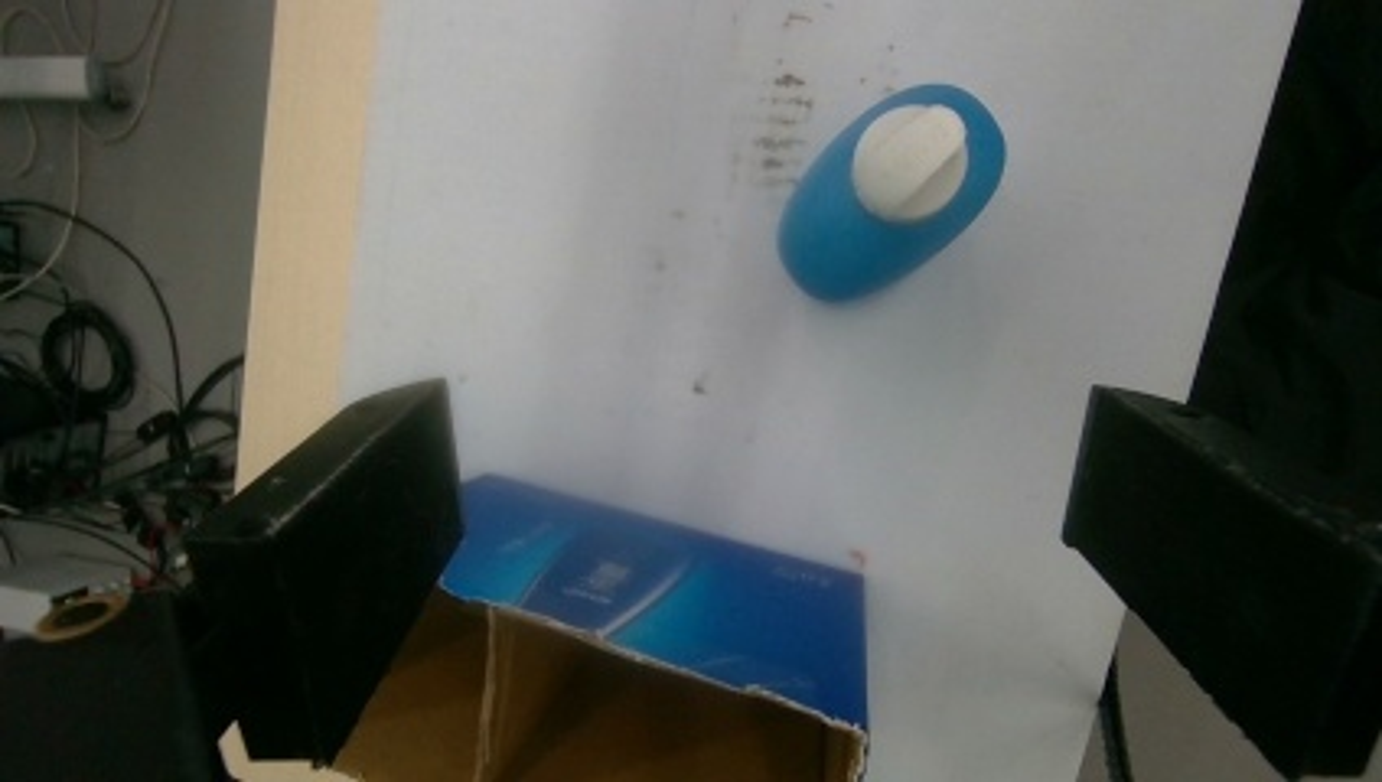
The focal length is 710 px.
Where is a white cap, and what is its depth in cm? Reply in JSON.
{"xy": [907, 171], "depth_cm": 20.2}
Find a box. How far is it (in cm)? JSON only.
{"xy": [637, 650], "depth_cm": 27.3}
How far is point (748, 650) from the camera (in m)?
0.293
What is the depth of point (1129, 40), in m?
0.355
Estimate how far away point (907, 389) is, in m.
0.395
